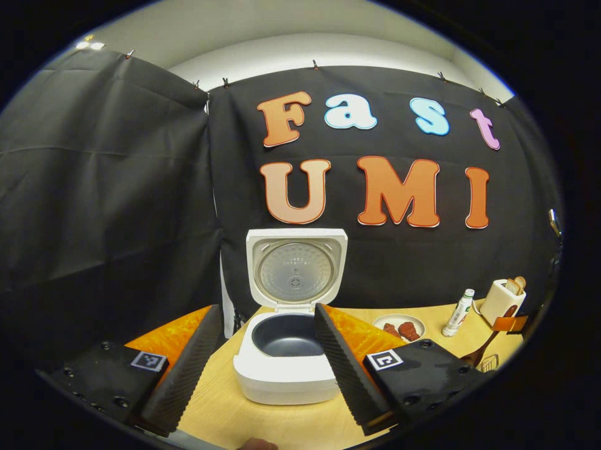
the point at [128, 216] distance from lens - 479 mm
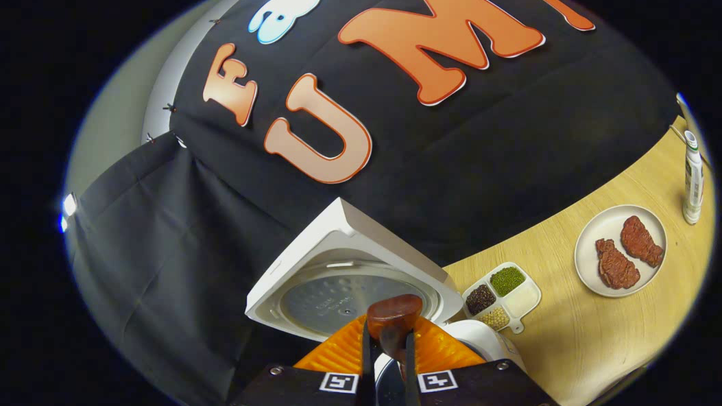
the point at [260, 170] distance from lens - 677 mm
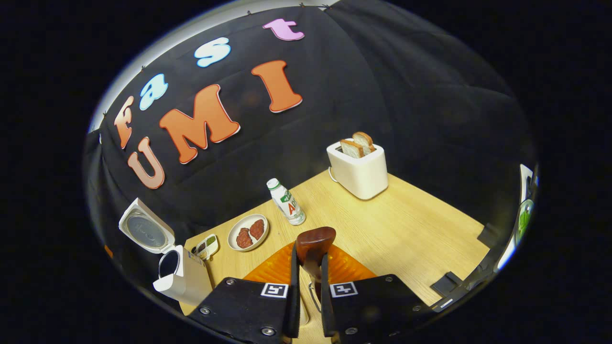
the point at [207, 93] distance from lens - 474 mm
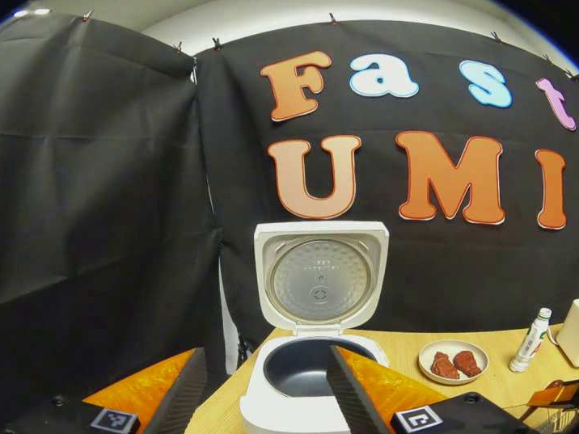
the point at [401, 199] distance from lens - 733 mm
